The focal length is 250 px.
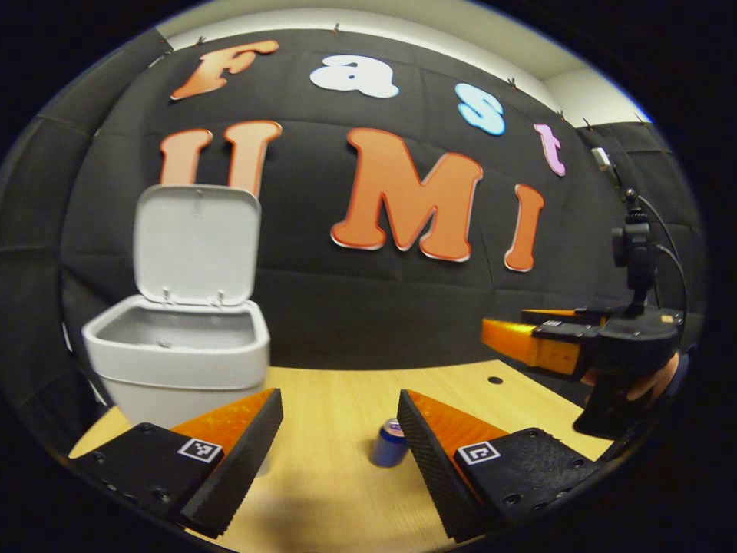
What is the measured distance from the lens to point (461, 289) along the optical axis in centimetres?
66.7

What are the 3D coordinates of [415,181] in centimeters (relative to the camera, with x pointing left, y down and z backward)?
(-11.7, -25.5, -53.9)

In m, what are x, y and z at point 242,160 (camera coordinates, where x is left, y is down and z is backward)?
(0.273, -0.301, -0.440)

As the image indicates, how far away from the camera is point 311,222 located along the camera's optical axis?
51.8cm

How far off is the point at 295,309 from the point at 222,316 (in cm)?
21.3

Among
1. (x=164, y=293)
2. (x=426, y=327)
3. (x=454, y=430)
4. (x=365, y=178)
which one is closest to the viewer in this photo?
(x=454, y=430)

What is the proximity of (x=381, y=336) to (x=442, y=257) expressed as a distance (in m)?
0.287

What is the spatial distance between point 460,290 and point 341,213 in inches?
15.99

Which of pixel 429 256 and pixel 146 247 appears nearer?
pixel 146 247

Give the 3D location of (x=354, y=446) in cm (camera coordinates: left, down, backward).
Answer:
(1.6, 38.5, -38.0)

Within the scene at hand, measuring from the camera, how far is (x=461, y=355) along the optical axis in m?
0.751

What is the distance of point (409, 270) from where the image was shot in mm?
607

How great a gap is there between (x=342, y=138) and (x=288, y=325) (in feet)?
1.742

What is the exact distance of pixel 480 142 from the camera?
0.574 m

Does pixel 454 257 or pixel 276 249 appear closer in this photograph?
pixel 276 249

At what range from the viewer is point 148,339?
0.293m

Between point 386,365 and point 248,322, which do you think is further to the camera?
point 386,365

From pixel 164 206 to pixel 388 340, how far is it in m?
0.633

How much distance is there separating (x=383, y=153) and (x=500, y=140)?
429 millimetres

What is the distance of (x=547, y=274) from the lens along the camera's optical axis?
2.381 ft

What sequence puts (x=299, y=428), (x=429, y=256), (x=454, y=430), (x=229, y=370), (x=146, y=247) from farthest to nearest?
1. (x=429, y=256)
2. (x=299, y=428)
3. (x=146, y=247)
4. (x=229, y=370)
5. (x=454, y=430)

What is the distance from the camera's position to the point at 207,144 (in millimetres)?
419

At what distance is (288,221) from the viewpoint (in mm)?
506
